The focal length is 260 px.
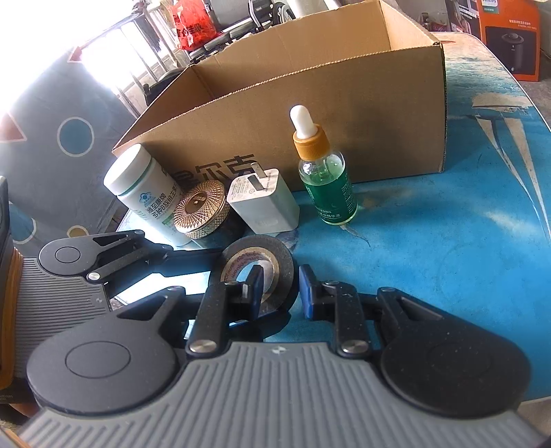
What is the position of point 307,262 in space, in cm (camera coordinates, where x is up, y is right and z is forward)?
(-3.9, 2.1, 19.3)

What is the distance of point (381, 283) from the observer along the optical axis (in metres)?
0.160

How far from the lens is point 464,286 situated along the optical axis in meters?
0.131

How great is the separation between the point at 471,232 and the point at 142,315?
0.654ft

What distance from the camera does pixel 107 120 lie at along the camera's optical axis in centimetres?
112.7

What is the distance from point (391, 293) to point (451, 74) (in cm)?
34.5

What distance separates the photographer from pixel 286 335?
164 mm

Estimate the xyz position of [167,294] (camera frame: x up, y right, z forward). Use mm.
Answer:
(-29, -40, 82)

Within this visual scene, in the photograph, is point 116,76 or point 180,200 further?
point 116,76

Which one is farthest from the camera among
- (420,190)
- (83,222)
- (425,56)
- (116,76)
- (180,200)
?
(116,76)

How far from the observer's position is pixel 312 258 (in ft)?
0.635

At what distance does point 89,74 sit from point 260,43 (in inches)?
52.14

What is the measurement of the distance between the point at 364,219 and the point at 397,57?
0.122 m

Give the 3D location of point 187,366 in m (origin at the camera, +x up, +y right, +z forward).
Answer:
(-0.035, -0.021, 0.048)

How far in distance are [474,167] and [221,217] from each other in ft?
0.737

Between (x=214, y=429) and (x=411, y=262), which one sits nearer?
(x=214, y=429)

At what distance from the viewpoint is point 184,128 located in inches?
7.66

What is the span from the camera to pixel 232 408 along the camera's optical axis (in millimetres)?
38

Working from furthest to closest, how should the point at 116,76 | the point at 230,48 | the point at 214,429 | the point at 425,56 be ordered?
1. the point at 116,76
2. the point at 230,48
3. the point at 425,56
4. the point at 214,429

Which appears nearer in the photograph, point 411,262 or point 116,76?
point 411,262

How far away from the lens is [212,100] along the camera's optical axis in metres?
0.397

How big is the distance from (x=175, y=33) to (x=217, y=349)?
85.66 inches

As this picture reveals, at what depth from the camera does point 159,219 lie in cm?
22.9
